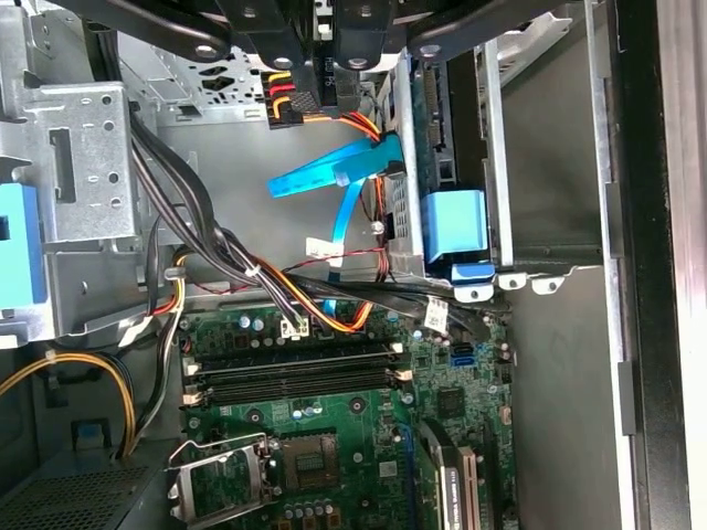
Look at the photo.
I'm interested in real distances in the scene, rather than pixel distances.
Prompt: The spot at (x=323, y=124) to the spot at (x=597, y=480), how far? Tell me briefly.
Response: Approximately 298 mm.

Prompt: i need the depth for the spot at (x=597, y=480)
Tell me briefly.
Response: The depth is 243 mm.

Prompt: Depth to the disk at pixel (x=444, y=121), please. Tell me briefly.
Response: Maybe 193 mm.

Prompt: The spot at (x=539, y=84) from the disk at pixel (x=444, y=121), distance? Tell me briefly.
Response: My estimate is 109 mm.

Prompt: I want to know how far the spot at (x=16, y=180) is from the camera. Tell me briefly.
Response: The depth is 165 mm.

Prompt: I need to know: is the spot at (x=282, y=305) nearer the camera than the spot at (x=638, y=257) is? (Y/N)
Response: N

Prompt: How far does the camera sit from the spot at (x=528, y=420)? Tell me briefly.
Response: It's about 320 mm away.

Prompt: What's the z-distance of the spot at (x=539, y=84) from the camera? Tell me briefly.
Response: I'd estimate 262 mm.

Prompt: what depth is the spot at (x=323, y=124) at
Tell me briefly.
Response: About 342 mm.

